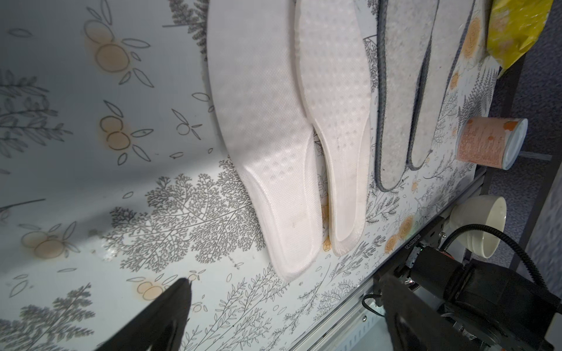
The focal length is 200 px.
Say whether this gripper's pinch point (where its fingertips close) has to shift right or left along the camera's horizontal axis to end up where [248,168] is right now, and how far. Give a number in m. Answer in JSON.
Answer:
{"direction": "left", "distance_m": 0.024}

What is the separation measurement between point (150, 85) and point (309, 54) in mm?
102

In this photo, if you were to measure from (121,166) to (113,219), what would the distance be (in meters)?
0.029

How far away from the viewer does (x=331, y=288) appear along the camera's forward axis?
250 mm

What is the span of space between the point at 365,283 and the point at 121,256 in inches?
12.13

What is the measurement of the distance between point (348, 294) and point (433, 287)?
5.46 inches

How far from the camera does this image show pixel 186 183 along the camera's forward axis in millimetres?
123

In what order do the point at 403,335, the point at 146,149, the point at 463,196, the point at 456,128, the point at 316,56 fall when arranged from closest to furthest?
the point at 403,335 < the point at 146,149 < the point at 316,56 < the point at 456,128 < the point at 463,196

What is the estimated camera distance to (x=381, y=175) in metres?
0.230

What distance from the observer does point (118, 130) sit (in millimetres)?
100

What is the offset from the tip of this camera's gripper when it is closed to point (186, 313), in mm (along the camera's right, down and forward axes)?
(-47, 13, 0)

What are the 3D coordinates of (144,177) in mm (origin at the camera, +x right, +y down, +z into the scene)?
(-78, 2, 111)

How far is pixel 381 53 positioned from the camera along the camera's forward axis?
0.180 m

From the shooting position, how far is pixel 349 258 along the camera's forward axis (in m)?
0.253

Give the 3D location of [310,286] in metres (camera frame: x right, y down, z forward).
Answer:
(0.030, 0.119, 0.224)

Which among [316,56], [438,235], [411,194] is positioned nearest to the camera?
[316,56]

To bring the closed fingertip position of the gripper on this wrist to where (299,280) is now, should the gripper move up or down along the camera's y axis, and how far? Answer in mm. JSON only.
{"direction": "down", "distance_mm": 56}

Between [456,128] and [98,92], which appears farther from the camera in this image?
[456,128]

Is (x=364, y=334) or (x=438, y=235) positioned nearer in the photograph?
(x=364, y=334)

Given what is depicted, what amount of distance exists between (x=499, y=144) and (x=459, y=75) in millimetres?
115

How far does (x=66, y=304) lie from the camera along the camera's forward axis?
4.27 inches

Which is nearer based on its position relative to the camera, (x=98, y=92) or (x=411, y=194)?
(x=98, y=92)

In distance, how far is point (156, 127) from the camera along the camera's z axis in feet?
0.353

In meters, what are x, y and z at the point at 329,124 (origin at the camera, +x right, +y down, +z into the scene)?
(0.038, -0.038, 0.163)

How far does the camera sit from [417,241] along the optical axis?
34.2 cm

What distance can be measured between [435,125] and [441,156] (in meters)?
0.082

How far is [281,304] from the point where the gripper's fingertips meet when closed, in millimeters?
135
